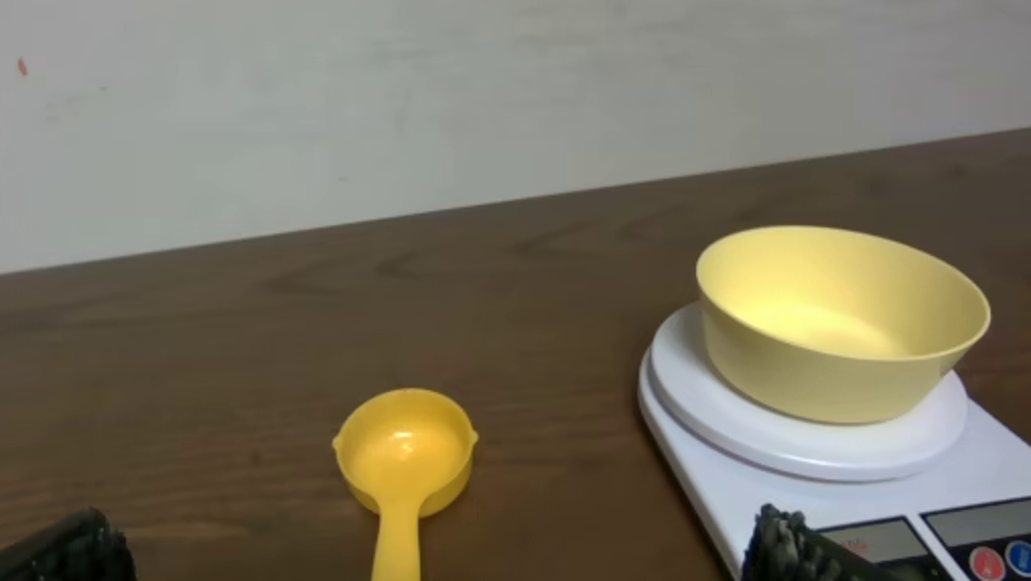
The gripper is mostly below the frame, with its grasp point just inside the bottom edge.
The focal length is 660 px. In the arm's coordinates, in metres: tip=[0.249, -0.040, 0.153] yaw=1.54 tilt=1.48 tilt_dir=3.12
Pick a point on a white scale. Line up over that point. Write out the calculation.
White scale: at (926, 486)
Going straight down, the gripper lands: below the image
Offset right in the image ≈ 0.192 m
Offset up in the image ≈ 0.134 m
Image right, in the arm's axes = (cos(yaw), sin(yaw)) = (cos(1.54), sin(1.54)) = (0.031, 1.000)
Image up, in the arm's axes = (-sin(yaw), cos(yaw)) = (-1.000, 0.031)
Move = offset right * image right + offset up * image up = 0.192 * (0.031, 1.000) + 0.134 * (-1.000, 0.031) = (-0.128, 0.196) m
Target = tip + move = (0.249, -0.040) + (-0.128, 0.196) = (0.121, 0.156) m
Length of the move = sqrt((-0.128)^2 + 0.196^2) = 0.234 m
Already lined up (within 0.02 m)? 0.234 >= 0.02, so no
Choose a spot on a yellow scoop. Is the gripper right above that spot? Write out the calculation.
Yellow scoop: at (406, 437)
Going straight down, the gripper lands: below the image
Offset right in the image ≈ -0.029 m
Offset up in the image ≈ 0.191 m
Image right, in the arm's axes = (cos(yaw), sin(yaw)) = (cos(1.54), sin(1.54)) = (0.031, 1.000)
Image up, in the arm's axes = (-sin(yaw), cos(yaw)) = (-1.000, 0.031)
Move = offset right * image right + offset up * image up = -0.029 * (0.031, 1.000) + 0.191 * (-1.000, 0.031) = (-0.192, -0.023) m
Target = tip + move = (0.249, -0.040) + (-0.192, -0.023) = (0.057, -0.063) m
Length of the move = sqrt((-0.192)^2 + (-0.023)^2) = 0.193 m
Lined up (within 0.02 m)? 0.193 >= 0.02, so no
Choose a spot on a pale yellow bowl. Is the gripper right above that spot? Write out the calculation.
Pale yellow bowl: at (845, 319)
Going straight down, the gripper lands: below the image
Offset right in the image ≈ 0.199 m
Offset up in the image ≈ 0.227 m
Image right, in the arm's axes = (cos(yaw), sin(yaw)) = (cos(1.54), sin(1.54)) = (0.031, 1.000)
Image up, in the arm's axes = (-sin(yaw), cos(yaw)) = (-1.000, 0.031)
Move = offset right * image right + offset up * image up = 0.199 * (0.031, 1.000) + 0.227 * (-1.000, 0.031) = (-0.221, 0.206) m
Target = tip + move = (0.249, -0.040) + (-0.221, 0.206) = (0.028, 0.166) m
Length of the move = sqrt((-0.221)^2 + 0.206^2) = 0.302 m
Lined up (within 0.02 m)? 0.302 >= 0.02, so no
